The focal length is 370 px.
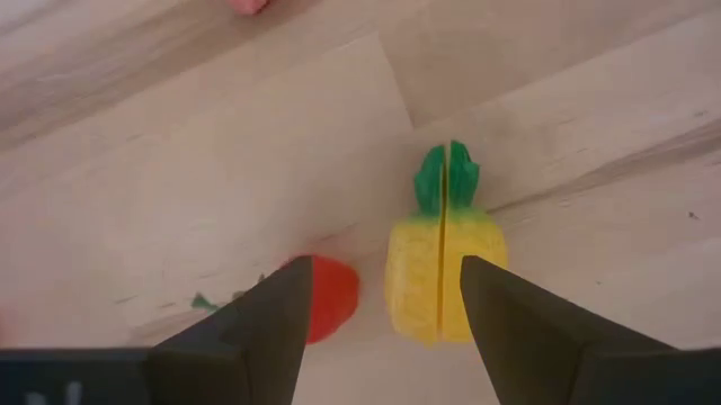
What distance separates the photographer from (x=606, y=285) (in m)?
0.168

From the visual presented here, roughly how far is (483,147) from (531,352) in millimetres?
111

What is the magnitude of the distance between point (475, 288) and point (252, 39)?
147 mm

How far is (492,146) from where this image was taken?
0.539ft

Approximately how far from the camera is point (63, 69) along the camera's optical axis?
0.586ft

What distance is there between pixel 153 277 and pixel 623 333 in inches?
7.94

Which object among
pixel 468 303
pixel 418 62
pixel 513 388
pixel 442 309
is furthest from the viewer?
pixel 418 62

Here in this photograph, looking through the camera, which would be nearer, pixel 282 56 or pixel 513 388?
pixel 513 388

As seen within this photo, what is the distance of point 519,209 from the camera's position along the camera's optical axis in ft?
0.549

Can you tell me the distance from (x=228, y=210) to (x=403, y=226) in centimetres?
9.1

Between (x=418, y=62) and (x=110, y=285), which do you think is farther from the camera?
(x=110, y=285)

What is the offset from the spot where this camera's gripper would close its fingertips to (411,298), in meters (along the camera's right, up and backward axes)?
(0.010, -0.017, -0.026)

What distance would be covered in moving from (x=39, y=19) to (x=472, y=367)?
0.898ft

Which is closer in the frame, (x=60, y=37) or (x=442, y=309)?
(x=442, y=309)

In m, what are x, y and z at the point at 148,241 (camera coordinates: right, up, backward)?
(-0.109, -0.020, -0.189)

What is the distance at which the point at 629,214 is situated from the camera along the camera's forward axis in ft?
0.534

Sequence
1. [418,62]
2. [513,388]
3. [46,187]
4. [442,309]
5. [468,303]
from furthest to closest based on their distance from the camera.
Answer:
[46,187], [418,62], [442,309], [468,303], [513,388]

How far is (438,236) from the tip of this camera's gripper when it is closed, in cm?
3.3

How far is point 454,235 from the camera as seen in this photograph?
134 mm

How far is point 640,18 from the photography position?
152 mm

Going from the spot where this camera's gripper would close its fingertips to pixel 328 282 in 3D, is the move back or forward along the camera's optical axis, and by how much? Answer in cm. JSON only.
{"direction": "forward", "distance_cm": 4.7}

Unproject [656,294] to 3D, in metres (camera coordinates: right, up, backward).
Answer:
(0.139, -0.042, -0.167)

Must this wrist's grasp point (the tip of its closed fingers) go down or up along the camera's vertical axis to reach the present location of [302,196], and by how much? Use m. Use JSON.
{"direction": "up", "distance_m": 0.022}

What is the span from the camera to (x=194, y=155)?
0.179m

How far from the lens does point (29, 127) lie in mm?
185

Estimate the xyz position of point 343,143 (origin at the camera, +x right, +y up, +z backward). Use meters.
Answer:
(-0.006, 0.029, -0.172)

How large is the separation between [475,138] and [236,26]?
12.2cm
